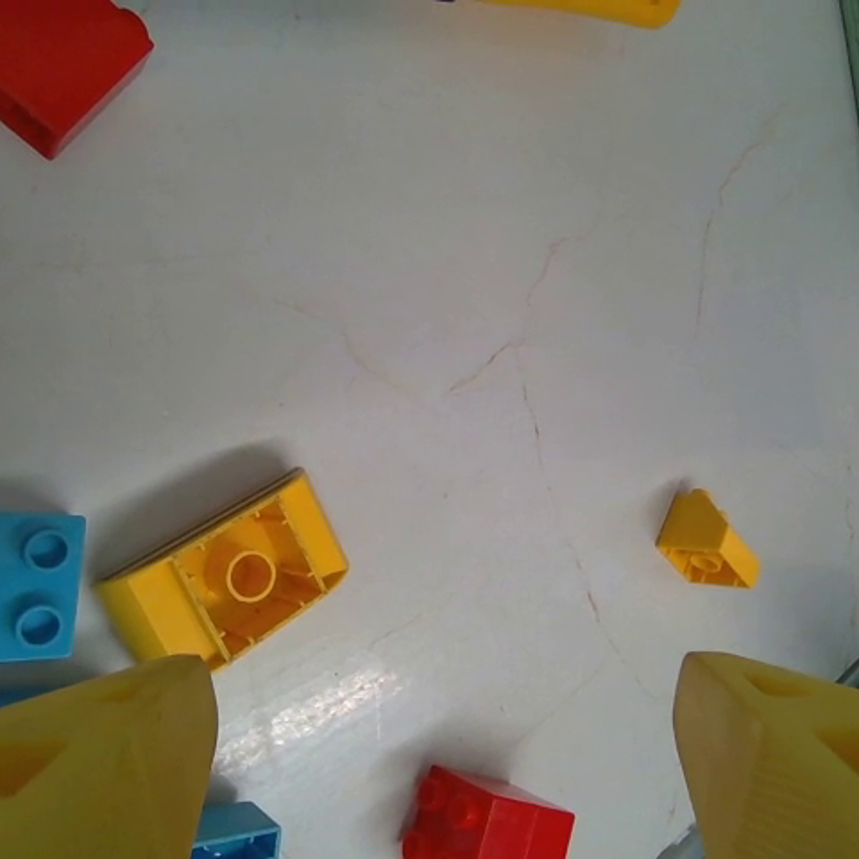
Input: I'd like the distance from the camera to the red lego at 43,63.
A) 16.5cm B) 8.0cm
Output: A)
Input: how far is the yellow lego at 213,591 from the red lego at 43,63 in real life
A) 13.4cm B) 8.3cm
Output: A)
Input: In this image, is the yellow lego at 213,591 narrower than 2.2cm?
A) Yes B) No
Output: B)
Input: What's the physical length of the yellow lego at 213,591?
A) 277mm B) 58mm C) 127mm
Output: B)
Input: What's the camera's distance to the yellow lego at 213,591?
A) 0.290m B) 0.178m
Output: B)
